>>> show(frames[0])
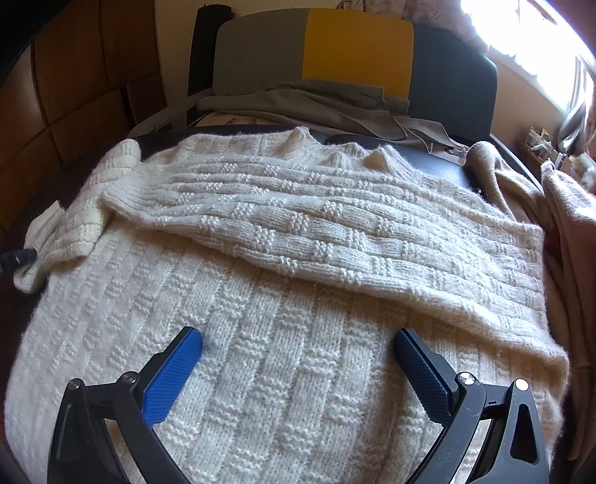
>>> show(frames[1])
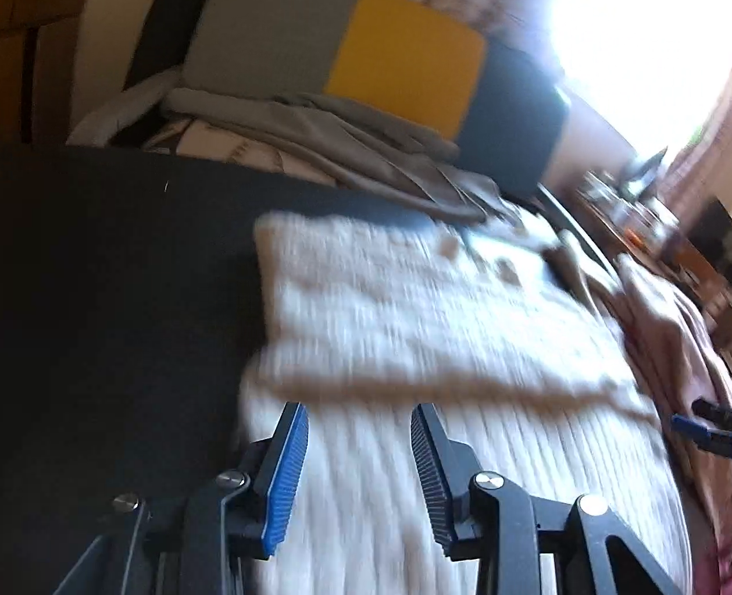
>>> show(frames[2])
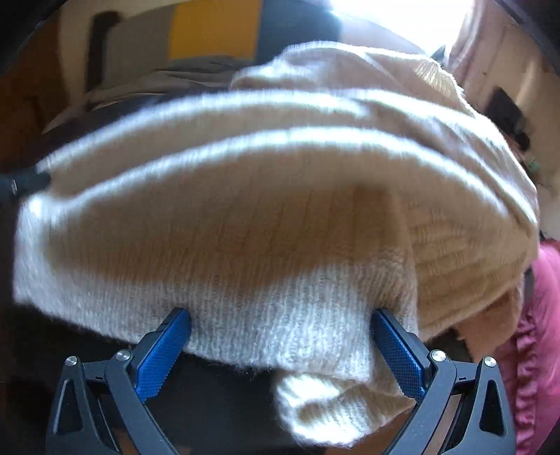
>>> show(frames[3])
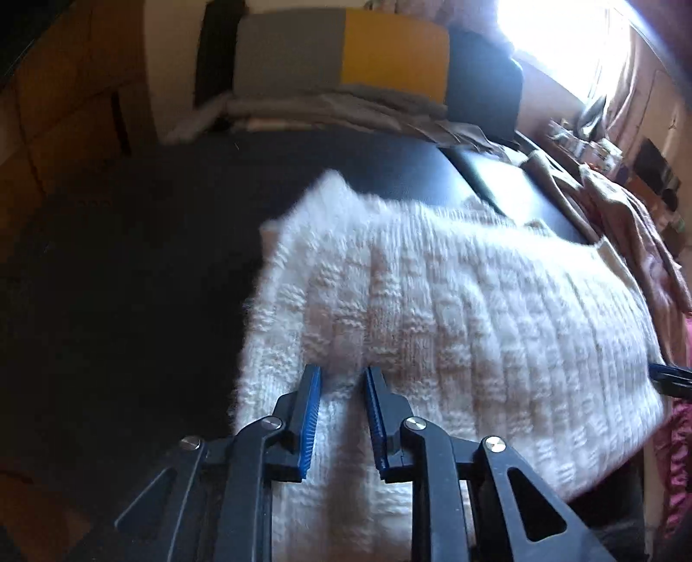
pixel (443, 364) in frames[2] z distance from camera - 5.1 centimeters.
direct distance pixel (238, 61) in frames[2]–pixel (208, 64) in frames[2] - 12.1 centimeters.
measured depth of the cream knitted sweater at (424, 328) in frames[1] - 25.1 centimeters.
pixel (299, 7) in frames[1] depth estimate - 64.9 centimeters.
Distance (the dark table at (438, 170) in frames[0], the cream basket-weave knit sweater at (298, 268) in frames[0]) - 26.1 centimeters.
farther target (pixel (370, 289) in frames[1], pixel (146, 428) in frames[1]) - Pixel (370, 289) in frames[1].
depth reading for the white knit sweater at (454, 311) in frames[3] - 14.5 centimeters.
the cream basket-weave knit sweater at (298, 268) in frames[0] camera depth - 12.5 centimeters.
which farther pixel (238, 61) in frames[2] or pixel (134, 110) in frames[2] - Pixel (238, 61) in frames[2].
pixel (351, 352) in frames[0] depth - 10.2 centimeters.
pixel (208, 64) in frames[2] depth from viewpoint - 57.9 centimeters.
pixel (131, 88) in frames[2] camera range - 48.4 centimeters.
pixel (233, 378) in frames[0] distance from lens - 9.5 centimeters.
